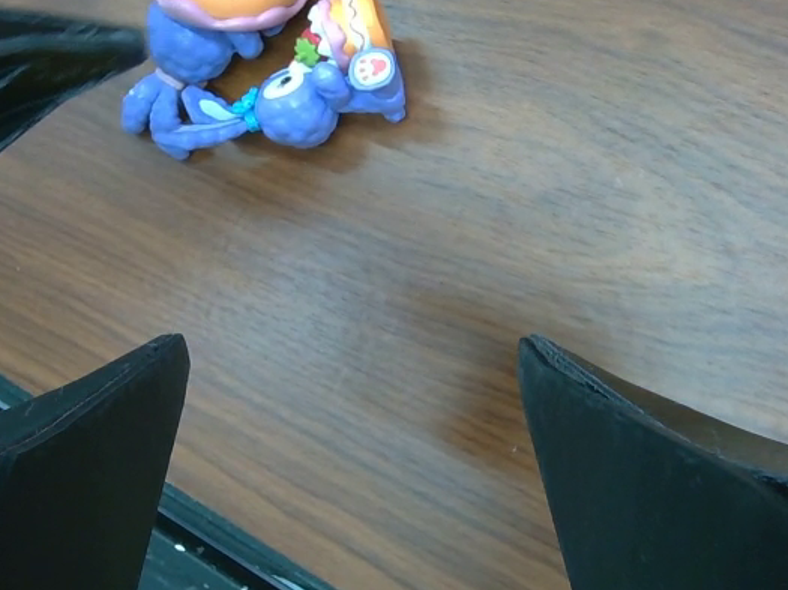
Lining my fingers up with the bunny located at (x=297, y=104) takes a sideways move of 1.8 centimetres left.
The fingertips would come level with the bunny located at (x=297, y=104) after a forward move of 9.5 centimetres.
